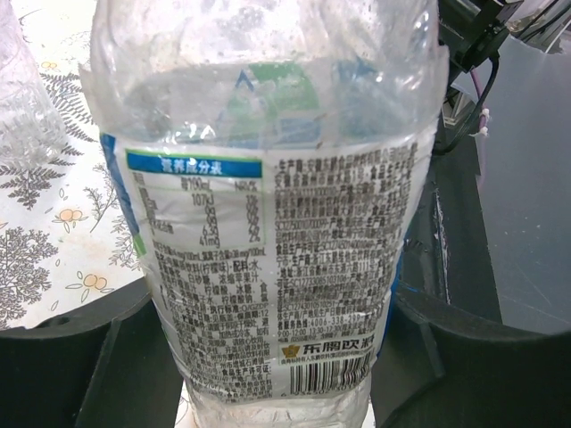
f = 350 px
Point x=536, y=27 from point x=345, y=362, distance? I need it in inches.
29.3 inches

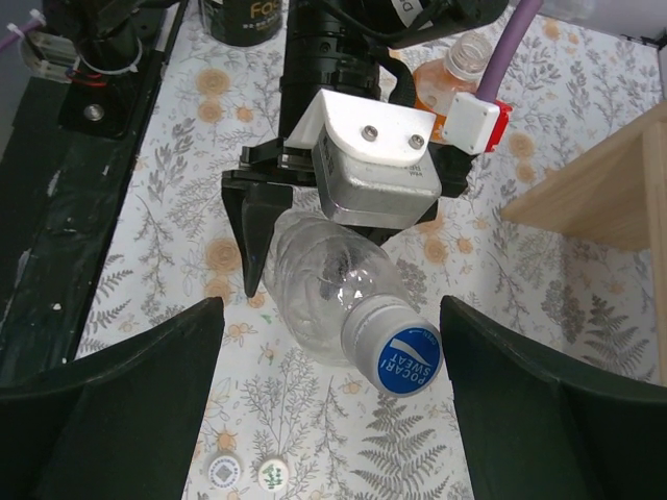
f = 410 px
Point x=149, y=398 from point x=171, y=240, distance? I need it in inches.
14.3 inches

